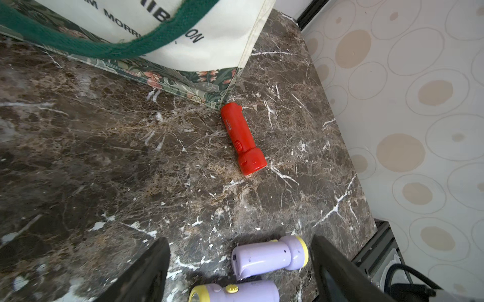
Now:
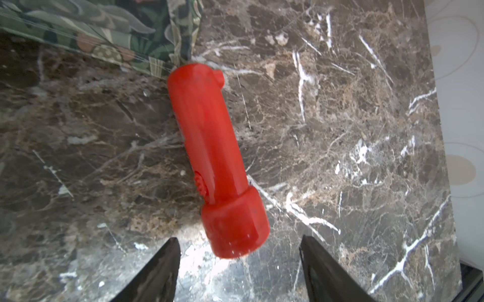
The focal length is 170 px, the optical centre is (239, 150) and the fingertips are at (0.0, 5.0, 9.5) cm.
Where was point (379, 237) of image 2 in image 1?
[320, 190]
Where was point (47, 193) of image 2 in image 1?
[178, 149]
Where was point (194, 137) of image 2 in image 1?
[233, 127]
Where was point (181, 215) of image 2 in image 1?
[227, 165]
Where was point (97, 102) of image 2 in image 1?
[192, 116]
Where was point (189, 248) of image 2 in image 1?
[231, 180]
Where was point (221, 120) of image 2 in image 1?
[243, 121]
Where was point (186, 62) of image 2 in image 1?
[225, 102]
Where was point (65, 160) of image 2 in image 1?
[183, 137]
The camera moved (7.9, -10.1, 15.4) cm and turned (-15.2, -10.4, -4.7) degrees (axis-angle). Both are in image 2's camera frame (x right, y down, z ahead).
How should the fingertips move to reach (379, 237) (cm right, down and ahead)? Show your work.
Same point in image 1: (320, 190)
Lens distortion: small
With the camera's turn undone = (320, 190) rotated by (15.2, 10.4, 4.7) degrees = (356, 154)
Disparity in y = 154 - 237 = -83 px
Pixels from centre = 154 - 150 = 4 px
Depth = (focal length × move down - pixels from centre × move ahead) / disparity = (170 × (-10.1) - 4 × 15.4) / (-83) = (-1717 - 61.6) / (-83) = -1778.6 / (-83) = 21.4 cm
Right of the camera ≈ 17.7 cm
Down from the camera ≈ 10.3 cm
From the fingertips = (right, down, depth) - fingertips = (17.7, 10.3, 21.4) - (0.0, 5.0, 9.5) = (17.7, 5.3, 11.9) cm
Would the fingertips close on that exact spot? no
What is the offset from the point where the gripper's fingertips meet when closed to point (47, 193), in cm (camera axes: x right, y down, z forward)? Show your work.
Same point in image 1: (178, 149)
Lens distortion: small
With the camera's turn undone = (178, 149) rotated by (15.2, 10.4, 4.7) degrees = (212, 100)
Disparity in x = 212 - 47 = 165 px
Pixels from centre = 212 - 239 = -27 px
Depth = (focal length × move right - pixels from centre × move ahead) / disparity = (170 × 7.9 - (-27) × 15.4) / 165 = (1343 - (-415.8)) / 165 = 1758.8 / 165 = 10.7 cm
Right of the camera ≈ -12.2 cm
Down from the camera ≈ 2.5 cm
From the fingertips = (right, down, depth) - fingertips = (-12.2, 2.5, 10.7) - (0.0, 5.0, 9.5) = (-12.2, -2.5, 1.2) cm
Would the fingertips close on that exact spot? no
